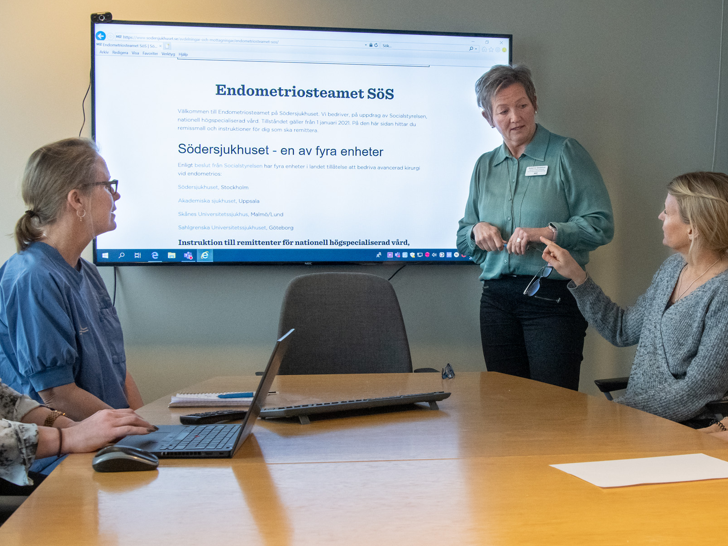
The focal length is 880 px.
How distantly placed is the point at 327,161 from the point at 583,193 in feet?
3.60

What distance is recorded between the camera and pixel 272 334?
3.92 metres

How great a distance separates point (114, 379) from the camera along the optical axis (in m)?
2.37

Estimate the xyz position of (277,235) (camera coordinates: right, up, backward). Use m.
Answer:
(-0.37, 0.16, -3.80)

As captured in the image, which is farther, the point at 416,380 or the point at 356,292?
the point at 356,292

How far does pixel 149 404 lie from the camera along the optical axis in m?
2.10

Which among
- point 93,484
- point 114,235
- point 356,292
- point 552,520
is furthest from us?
point 114,235

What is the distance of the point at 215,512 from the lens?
1.14 m

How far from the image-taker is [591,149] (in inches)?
157

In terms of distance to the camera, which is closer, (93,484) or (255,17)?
(93,484)

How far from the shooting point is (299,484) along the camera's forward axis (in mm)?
1277

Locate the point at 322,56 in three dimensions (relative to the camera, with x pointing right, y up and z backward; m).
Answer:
(-0.17, 0.93, -3.77)

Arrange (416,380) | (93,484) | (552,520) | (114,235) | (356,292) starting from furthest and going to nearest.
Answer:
(114,235), (356,292), (416,380), (93,484), (552,520)

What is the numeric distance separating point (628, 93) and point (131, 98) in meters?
2.21

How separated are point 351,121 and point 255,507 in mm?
2803

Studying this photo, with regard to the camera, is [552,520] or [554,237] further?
[554,237]

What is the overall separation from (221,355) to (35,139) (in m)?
1.20

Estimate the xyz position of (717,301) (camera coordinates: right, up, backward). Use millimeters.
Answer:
(888, -71, -2161)

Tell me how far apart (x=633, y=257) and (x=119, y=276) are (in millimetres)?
2297

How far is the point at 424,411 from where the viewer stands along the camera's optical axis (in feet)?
6.14

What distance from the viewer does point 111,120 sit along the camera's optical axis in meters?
3.73

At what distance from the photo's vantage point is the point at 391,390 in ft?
7.09

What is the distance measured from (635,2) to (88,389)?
119 inches
